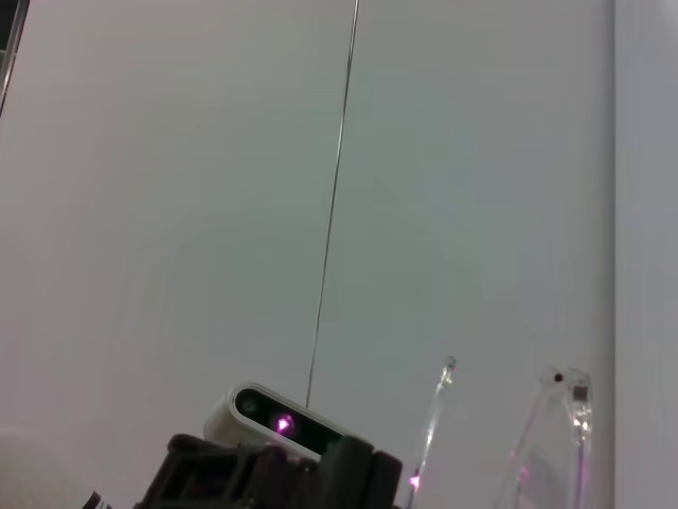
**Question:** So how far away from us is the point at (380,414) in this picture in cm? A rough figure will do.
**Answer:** about 64 cm

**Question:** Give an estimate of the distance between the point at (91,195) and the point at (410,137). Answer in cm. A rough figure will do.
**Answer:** about 34 cm

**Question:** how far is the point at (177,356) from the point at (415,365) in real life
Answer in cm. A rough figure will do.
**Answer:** about 24 cm

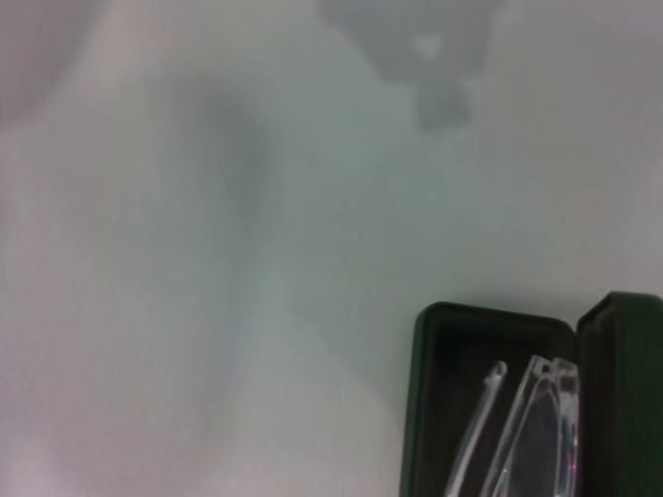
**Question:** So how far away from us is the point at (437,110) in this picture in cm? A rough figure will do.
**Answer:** about 30 cm

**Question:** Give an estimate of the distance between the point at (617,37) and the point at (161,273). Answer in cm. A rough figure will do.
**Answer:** about 25 cm

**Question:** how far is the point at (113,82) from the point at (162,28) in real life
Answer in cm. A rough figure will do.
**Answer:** about 3 cm

